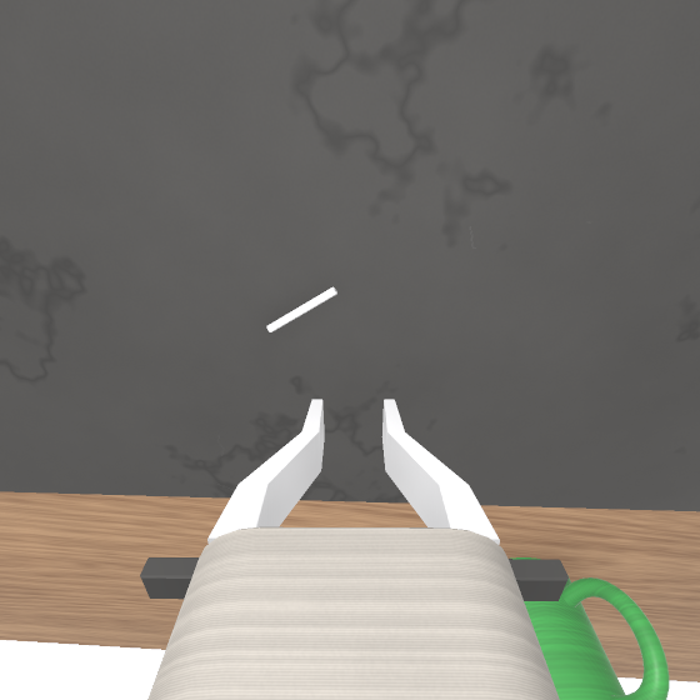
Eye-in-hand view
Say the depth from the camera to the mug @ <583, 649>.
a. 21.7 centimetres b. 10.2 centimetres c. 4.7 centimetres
a

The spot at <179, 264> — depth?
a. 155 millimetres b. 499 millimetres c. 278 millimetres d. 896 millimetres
a

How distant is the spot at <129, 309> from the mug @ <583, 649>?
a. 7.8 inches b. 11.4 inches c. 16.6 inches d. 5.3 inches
b

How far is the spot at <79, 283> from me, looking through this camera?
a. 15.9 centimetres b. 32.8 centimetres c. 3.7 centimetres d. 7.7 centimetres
a

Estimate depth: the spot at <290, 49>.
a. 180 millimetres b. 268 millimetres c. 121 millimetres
c

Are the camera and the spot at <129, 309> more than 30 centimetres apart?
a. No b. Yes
a

